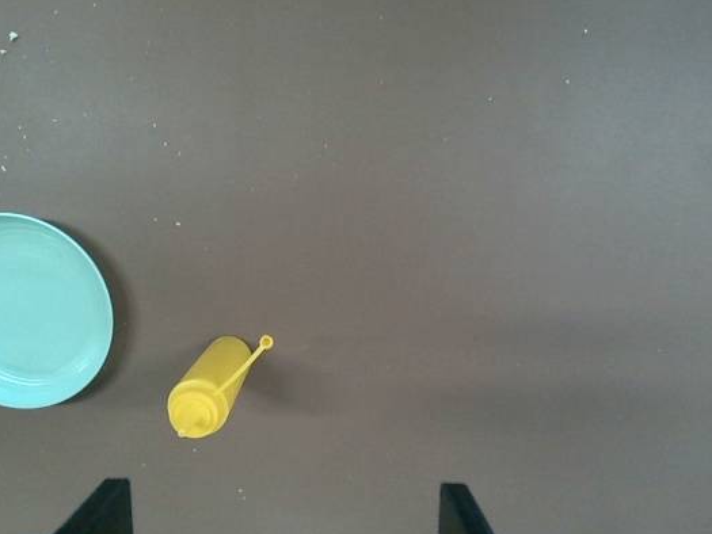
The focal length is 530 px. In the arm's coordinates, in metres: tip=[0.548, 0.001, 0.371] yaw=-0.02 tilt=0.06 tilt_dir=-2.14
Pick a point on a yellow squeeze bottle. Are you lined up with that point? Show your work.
Yellow squeeze bottle: pixel (202, 399)
Going straight down, the gripper lands at: (321, 301)
Gap right in the image ≈ -0.085 m
Gap up in the image ≈ -0.049 m
Image right, in the arm's axes = (cos(yaw), sin(yaw)) = (cos(-0.02), sin(-0.02)) = (1.000, -0.020)
Image up, in the arm's axes = (-sin(yaw), cos(yaw)) = (0.020, 1.000)
Move = gap right × image right + gap up × image up = -0.085 × (1.000, -0.020) + (-0.049) × (0.020, 1.000) = (-0.086, -0.047) m
New position = tip + move = (0.548, 0.001) + (-0.086, -0.047) = (0.462, -0.046) m
Length of the move = √((-0.086)² + (-0.047)²) = 0.098 m
Lined up (within 0.02 m)? 0.098 ≥ 0.02, so no
